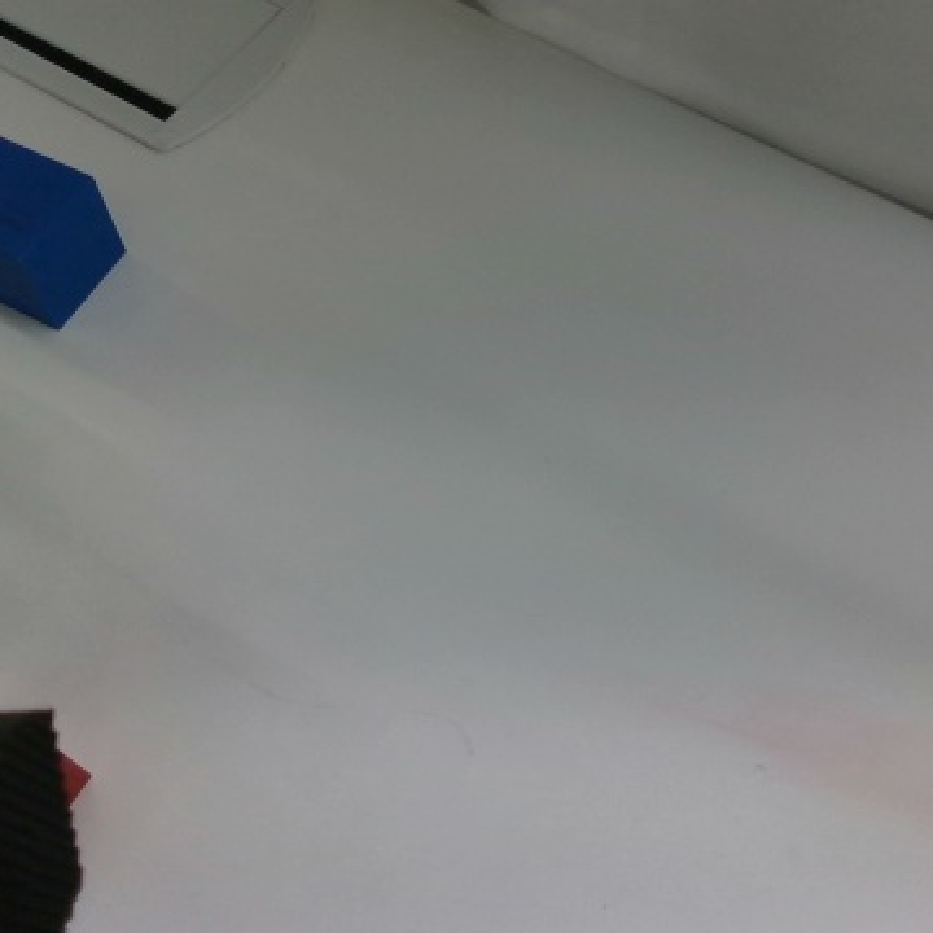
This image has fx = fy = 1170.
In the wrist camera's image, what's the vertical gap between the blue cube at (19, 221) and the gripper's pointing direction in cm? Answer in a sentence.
In the gripper's frame, the blue cube at (19, 221) sits relative to its pointing line, up or down, at 0.2cm up.
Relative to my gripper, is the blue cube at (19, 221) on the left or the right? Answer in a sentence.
With the gripper as reference, the blue cube at (19, 221) sits to the left.
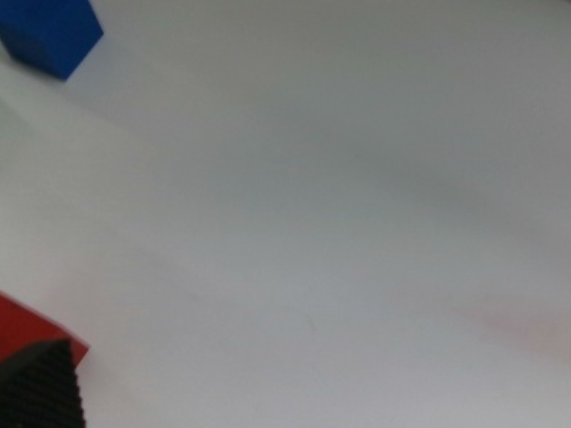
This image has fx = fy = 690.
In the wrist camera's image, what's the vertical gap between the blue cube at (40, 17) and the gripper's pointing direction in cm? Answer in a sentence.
In the gripper's frame, the blue cube at (40, 17) sits relative to its pointing line, up or down, at 2.5cm up.
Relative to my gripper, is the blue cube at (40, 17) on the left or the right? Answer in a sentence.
With the gripper as reference, the blue cube at (40, 17) sits to the left.
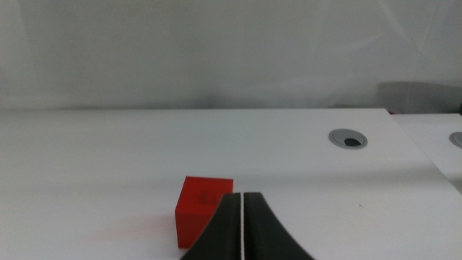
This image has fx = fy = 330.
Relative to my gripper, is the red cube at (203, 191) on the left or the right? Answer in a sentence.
With the gripper as reference, the red cube at (203, 191) sits to the left.
